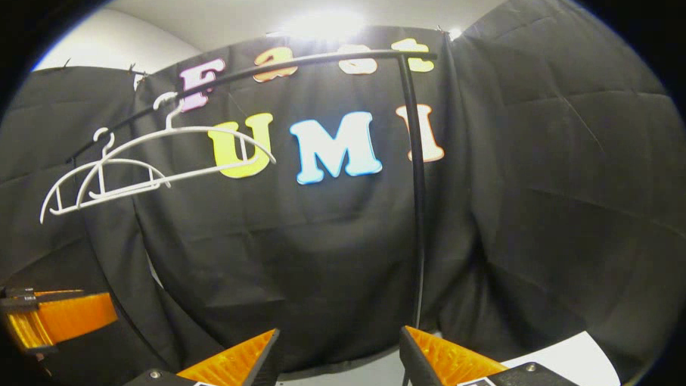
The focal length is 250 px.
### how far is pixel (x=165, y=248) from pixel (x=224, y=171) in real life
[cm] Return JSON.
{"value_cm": 45.8}

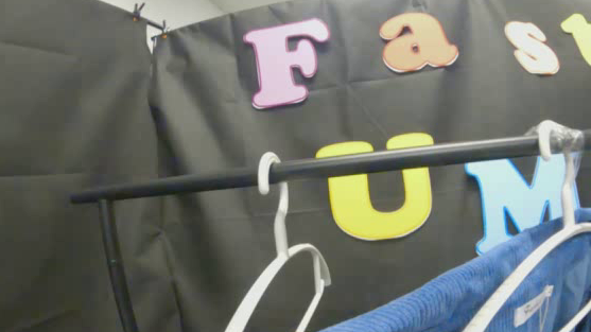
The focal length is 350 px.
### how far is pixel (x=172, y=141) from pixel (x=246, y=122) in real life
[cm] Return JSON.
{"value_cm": 25.8}

